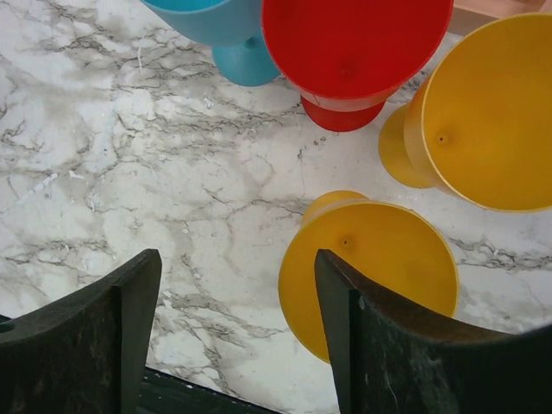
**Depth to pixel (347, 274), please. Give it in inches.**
4.4 in

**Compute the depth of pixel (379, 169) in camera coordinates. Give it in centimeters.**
33.5 cm

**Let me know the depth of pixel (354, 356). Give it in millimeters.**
95 mm

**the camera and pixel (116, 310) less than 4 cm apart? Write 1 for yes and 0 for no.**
0

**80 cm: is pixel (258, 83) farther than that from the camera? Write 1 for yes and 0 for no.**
0

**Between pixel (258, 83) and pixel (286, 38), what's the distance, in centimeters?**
14.1 cm

